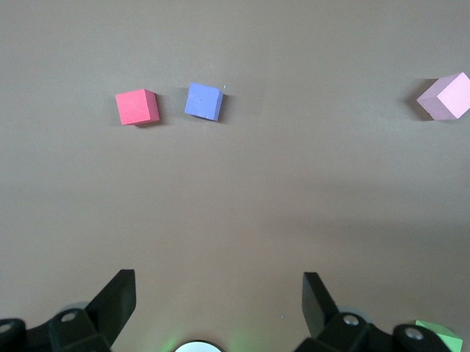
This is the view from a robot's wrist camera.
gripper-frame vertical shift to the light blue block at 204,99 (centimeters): up by 18
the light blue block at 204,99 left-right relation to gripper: left
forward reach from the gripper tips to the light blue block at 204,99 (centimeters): 39
